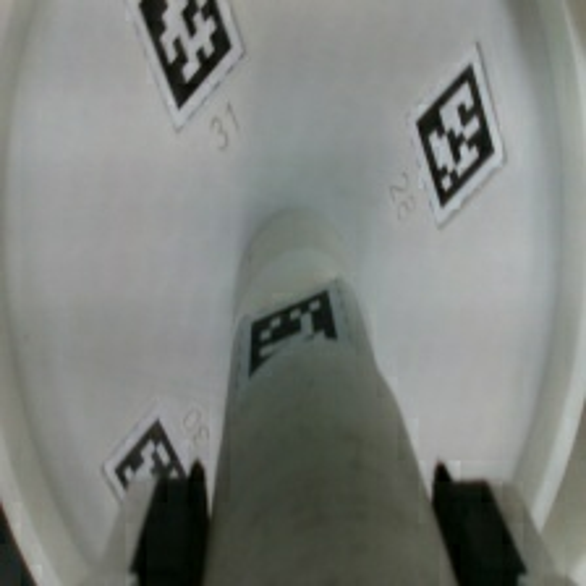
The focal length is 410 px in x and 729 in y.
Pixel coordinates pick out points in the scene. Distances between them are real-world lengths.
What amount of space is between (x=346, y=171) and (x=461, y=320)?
0.173ft

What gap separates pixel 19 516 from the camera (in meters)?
0.136

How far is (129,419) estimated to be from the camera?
14.7 cm

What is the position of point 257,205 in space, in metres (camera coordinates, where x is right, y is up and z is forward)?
(-0.013, 0.015, 0.136)

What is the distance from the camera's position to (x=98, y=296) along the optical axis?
0.138 m

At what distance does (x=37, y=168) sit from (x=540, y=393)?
0.178m

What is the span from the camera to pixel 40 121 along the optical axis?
12.6 cm

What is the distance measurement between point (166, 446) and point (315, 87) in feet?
0.289

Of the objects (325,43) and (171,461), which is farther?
(171,461)

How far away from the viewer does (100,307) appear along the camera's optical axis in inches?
5.45

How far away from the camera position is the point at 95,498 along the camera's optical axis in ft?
0.495

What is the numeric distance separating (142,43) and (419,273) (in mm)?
99

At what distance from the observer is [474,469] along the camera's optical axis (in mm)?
161

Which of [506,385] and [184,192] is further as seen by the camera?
[506,385]

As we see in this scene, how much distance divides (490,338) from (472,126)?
4.5 cm

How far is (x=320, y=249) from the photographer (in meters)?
0.124

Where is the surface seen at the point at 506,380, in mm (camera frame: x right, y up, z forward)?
(78, -19, 154)

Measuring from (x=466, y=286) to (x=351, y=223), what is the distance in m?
0.044

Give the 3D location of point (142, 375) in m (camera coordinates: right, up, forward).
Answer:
(-0.054, -0.017, 0.144)

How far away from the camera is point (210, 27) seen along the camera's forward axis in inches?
4.91
